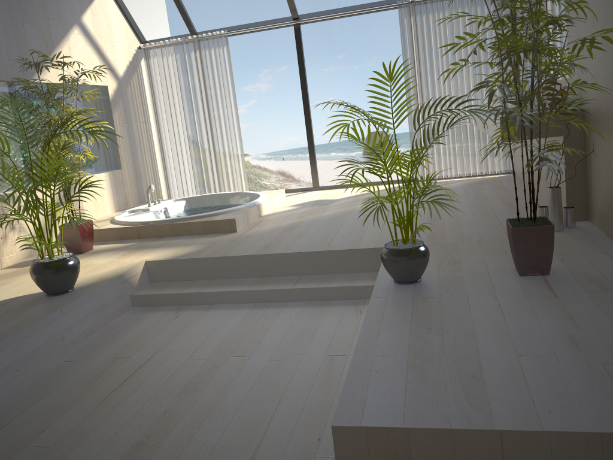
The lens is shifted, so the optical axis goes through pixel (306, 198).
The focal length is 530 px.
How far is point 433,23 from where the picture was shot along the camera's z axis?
599cm

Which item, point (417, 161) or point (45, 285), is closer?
point (417, 161)

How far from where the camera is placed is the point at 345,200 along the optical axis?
224 inches

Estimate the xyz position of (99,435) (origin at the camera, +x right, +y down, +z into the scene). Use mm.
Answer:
(-860, 987, 2203)

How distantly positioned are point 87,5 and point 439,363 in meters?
5.57

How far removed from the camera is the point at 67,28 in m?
5.48

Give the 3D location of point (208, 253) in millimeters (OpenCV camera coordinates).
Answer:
(-755, 420, 4061)

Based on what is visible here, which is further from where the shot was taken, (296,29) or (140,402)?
(296,29)

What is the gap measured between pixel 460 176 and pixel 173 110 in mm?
3709

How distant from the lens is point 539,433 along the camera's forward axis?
1474 mm

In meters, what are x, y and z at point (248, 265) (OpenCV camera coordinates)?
(-0.42, 0.49, 3.85)

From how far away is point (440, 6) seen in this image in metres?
5.94

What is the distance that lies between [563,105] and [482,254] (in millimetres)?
1000

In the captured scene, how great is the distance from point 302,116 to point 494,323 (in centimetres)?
1483

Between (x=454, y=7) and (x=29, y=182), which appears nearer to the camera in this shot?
(x=29, y=182)

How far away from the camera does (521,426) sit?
1.50 meters

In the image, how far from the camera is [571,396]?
1616 mm

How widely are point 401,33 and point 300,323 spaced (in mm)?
4117

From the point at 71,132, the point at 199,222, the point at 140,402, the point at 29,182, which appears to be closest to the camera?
the point at 140,402

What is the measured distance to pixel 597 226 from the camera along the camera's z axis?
3.44 m

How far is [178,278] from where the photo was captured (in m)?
4.00

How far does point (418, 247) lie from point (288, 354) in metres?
0.87

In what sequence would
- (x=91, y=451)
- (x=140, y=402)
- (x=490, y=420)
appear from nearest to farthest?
(x=490, y=420)
(x=91, y=451)
(x=140, y=402)
